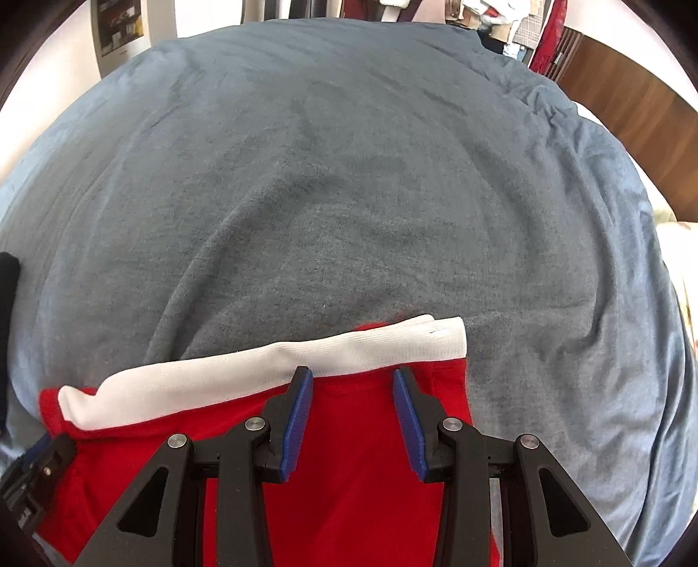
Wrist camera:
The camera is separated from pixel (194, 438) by 10 cm.
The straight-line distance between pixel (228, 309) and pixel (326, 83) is 29 cm.
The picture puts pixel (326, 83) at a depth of 24 cm.
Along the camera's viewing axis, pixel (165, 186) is 15 cm out.
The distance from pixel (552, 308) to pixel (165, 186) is 29 cm.
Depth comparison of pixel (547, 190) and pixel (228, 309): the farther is pixel (547, 190).
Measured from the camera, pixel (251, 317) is 12 cm away.
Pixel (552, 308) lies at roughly 14 cm from the camera.
